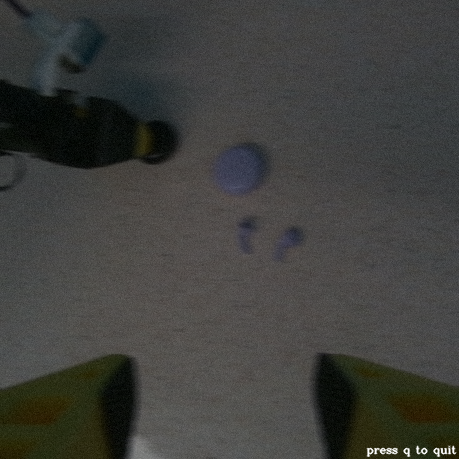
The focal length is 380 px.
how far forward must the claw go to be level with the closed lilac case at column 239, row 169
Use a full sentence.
The along-axis distance from the fingertips to the closed lilac case at column 239, row 169 works out to 27.5 cm.
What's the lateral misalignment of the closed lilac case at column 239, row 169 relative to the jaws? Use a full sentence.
Taken left-right from the claw, the closed lilac case at column 239, row 169 is located 1.6 cm to the right.
